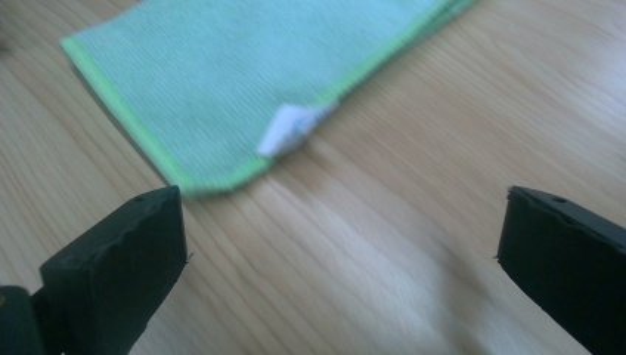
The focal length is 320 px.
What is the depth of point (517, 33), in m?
0.16
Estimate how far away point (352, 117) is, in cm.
14.1
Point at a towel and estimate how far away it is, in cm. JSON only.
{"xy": [217, 76], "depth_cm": 14.7}
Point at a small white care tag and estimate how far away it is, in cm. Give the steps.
Location: (296, 120)
Opposite edges: (278, 110), (305, 136)
Span in pixels = √((305 - 278)² + (136 - 110)²) = 37 px
Physical span ≈ 1.6 cm
Distance = focal length × physical span / span in pixels = 320 × 1.6 / 37 = 13.8 cm
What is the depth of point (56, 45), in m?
0.17
